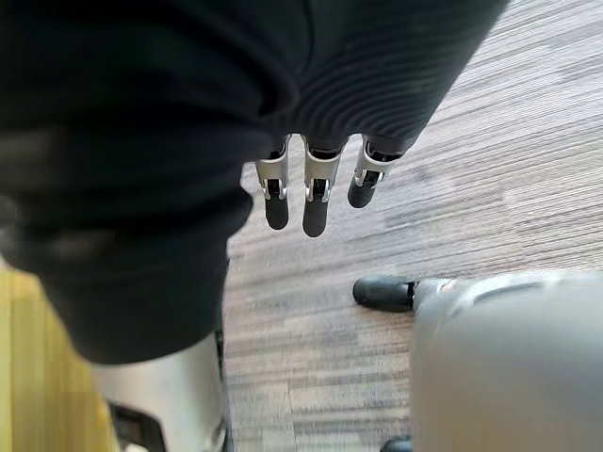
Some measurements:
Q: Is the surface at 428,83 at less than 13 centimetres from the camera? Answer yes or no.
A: yes
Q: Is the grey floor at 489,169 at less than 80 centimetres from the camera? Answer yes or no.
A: yes
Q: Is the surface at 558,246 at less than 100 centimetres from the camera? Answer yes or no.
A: yes
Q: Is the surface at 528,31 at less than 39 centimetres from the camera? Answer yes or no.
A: no
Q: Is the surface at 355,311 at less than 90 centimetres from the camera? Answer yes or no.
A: yes
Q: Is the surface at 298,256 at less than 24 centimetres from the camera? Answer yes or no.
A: no
